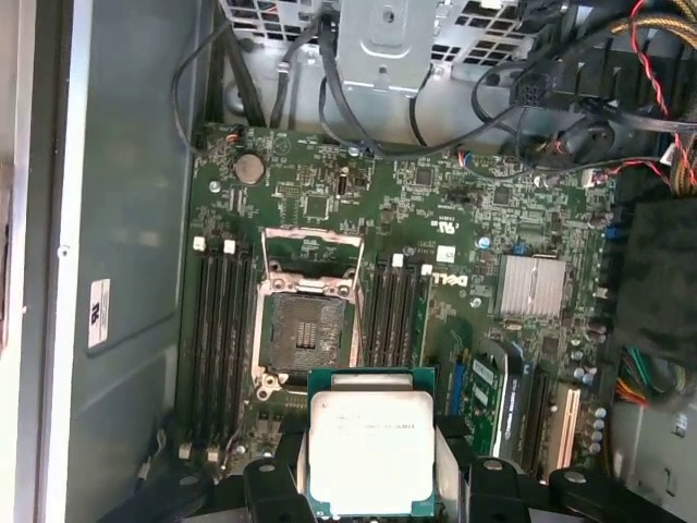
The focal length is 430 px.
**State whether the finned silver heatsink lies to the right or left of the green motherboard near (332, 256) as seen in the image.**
right

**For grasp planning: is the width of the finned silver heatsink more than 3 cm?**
yep

